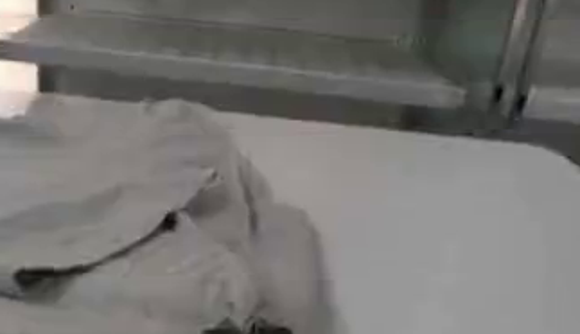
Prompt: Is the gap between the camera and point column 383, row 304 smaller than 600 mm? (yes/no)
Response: Yes

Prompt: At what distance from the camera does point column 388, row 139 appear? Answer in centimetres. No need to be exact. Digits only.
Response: 61

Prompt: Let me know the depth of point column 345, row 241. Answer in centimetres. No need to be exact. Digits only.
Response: 39

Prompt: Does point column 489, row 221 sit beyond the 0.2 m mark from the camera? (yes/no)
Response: Yes

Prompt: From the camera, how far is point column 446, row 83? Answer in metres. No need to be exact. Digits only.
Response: 1.20

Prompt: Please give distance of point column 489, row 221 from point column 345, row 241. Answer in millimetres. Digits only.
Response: 127

